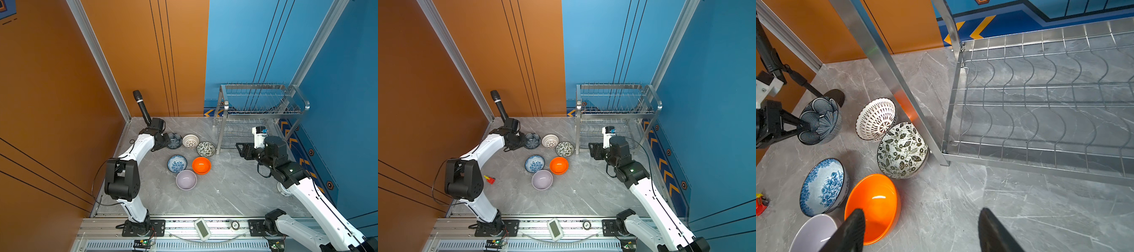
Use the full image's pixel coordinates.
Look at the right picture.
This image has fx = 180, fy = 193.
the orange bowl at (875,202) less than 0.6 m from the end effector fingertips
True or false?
True.
